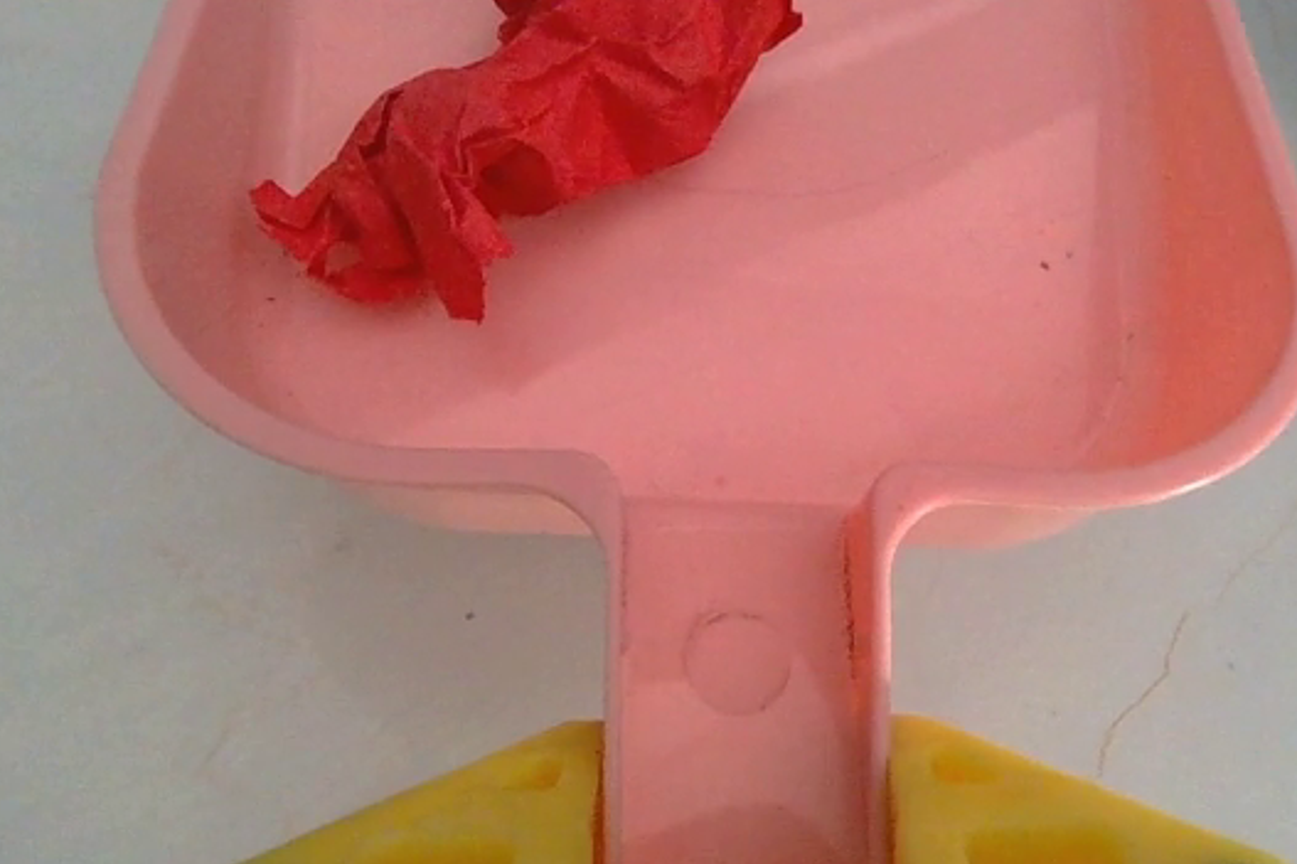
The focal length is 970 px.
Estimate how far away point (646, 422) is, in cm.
13.4
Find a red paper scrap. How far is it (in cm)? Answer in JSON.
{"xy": [638, 33], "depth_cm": 12.7}
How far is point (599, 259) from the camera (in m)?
0.140
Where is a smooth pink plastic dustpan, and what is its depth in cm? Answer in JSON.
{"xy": [983, 279], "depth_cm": 14.4}
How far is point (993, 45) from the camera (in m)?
0.156
